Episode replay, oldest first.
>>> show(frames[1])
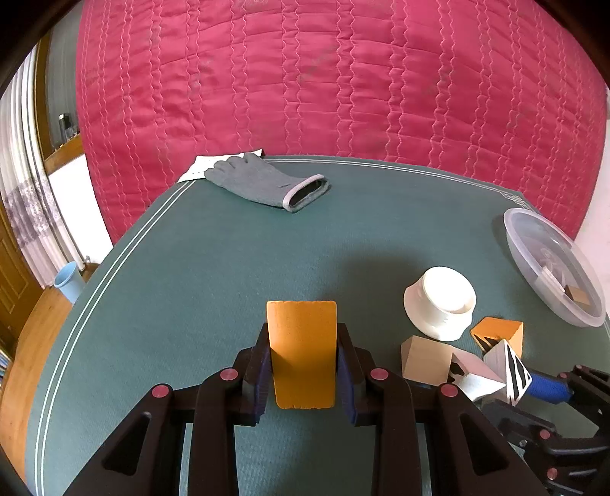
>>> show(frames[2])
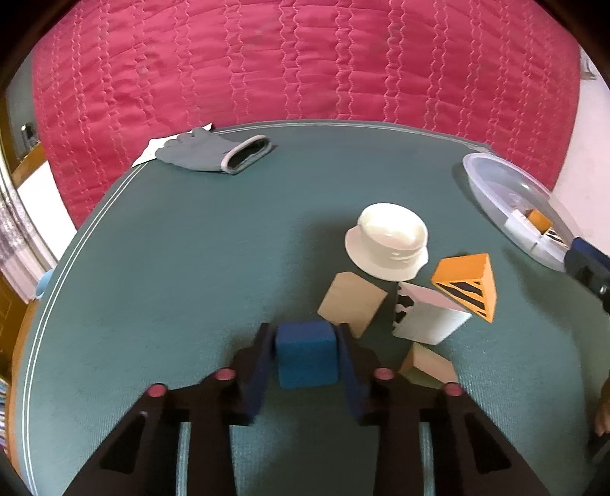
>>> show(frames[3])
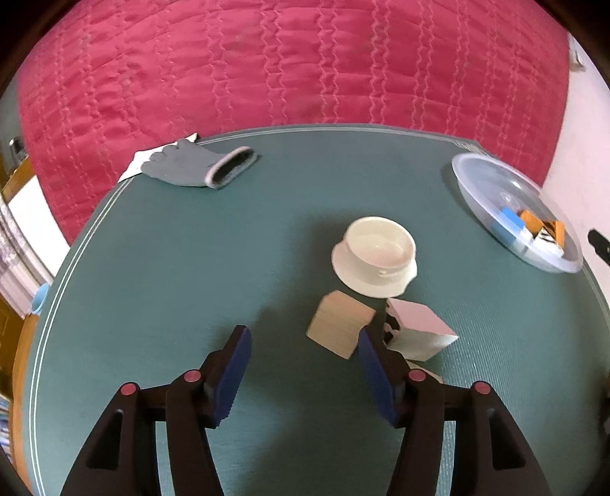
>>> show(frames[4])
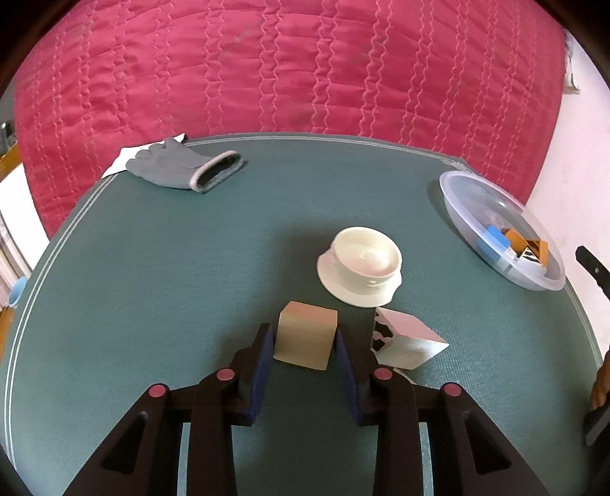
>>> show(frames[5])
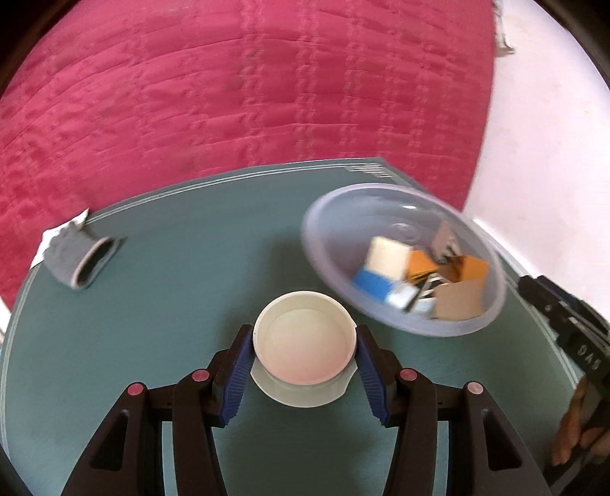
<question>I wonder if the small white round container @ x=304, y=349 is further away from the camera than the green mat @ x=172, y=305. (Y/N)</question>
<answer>N</answer>
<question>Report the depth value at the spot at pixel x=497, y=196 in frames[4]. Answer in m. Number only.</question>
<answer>0.275</answer>
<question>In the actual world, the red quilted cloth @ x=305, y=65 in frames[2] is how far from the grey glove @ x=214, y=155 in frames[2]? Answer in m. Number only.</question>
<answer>0.258</answer>
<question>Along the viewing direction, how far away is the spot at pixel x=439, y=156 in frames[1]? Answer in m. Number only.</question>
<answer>0.395</answer>
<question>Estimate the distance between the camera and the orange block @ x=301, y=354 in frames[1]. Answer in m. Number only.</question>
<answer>0.096</answer>
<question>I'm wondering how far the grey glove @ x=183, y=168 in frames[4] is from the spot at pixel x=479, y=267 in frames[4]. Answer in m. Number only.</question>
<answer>0.348</answer>
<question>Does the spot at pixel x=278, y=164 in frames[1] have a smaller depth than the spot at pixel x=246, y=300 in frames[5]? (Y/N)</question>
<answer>N</answer>
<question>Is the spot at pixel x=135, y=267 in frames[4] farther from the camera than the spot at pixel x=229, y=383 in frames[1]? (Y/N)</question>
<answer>Y</answer>
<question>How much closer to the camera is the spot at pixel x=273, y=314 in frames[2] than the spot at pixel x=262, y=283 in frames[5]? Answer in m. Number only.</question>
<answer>0.077</answer>
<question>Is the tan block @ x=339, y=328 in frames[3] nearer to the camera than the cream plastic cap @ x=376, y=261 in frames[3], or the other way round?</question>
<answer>tan block</answer>
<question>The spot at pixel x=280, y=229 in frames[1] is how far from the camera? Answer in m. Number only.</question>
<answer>0.244</answer>
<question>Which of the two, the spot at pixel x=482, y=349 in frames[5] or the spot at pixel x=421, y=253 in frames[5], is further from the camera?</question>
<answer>spot at pixel x=421, y=253 in frames[5]</answer>
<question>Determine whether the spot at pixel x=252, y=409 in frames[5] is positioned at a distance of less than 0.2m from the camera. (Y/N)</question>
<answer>Y</answer>
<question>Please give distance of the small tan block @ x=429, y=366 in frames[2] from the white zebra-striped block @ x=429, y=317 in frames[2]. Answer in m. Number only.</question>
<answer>0.024</answer>
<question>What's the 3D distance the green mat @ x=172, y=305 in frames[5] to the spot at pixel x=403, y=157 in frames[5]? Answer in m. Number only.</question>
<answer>0.579</answer>
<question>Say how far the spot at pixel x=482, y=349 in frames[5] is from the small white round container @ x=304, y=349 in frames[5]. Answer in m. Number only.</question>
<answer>0.177</answer>
